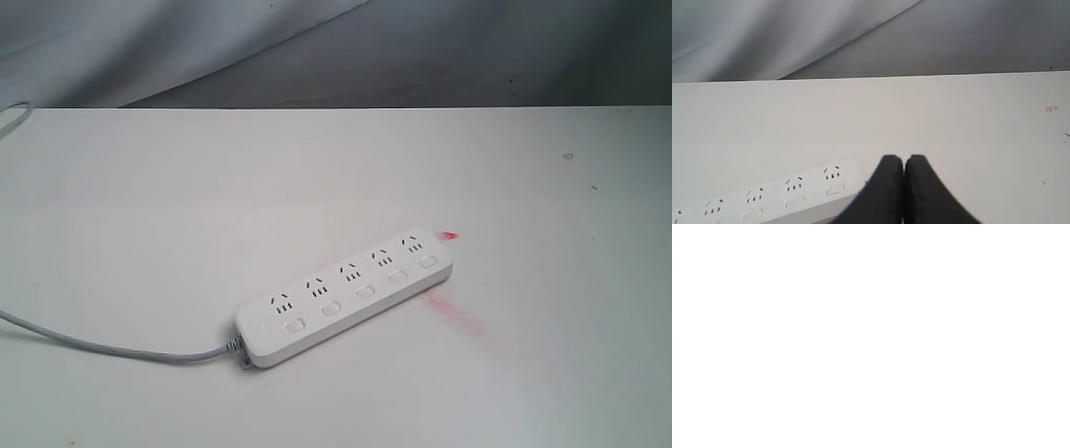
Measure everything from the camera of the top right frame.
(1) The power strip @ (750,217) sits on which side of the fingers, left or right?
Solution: From what I can see, left.
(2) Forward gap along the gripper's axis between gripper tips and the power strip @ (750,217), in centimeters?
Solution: 22.8 centimeters more.
